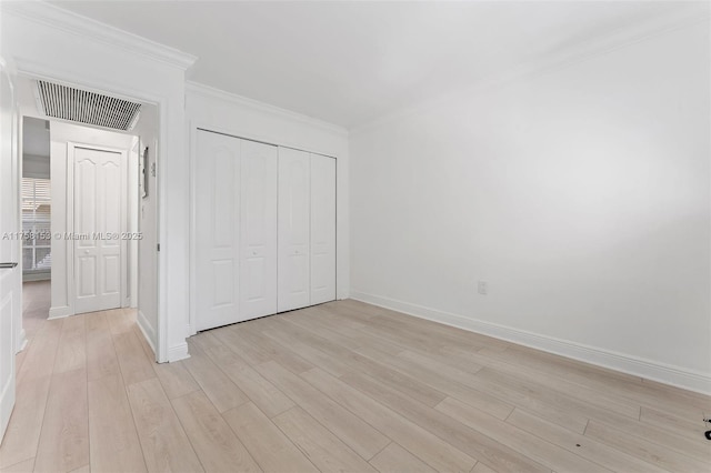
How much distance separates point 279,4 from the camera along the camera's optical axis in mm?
1952

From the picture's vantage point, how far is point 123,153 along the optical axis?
4.08 meters

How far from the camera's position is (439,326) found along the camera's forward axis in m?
3.27

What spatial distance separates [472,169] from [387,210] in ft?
4.13

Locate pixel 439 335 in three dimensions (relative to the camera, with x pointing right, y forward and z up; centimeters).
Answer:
(86, 300, -102)

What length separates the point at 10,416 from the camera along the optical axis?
65.1 inches

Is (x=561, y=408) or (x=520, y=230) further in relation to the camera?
(x=520, y=230)

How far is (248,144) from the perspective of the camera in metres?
3.43

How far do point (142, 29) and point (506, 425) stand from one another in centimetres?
362

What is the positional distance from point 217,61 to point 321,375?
111 inches

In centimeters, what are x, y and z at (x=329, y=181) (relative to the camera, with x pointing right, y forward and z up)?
(-39, 432, 81)

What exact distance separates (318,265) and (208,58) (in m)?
2.69

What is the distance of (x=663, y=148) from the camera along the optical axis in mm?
2096

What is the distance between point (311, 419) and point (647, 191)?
9.28 ft

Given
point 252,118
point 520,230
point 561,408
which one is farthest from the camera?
point 252,118

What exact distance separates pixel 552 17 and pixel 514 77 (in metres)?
0.69

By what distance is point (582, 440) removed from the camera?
5.06ft

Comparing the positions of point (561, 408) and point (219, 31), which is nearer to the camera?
point (561, 408)

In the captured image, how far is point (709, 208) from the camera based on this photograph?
1952 mm

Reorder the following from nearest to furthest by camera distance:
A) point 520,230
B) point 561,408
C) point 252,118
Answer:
point 561,408
point 520,230
point 252,118

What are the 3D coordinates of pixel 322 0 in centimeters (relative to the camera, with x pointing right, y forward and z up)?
(-22, 192, 155)

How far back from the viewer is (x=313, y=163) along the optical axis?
4.10 m

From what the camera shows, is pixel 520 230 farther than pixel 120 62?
Yes
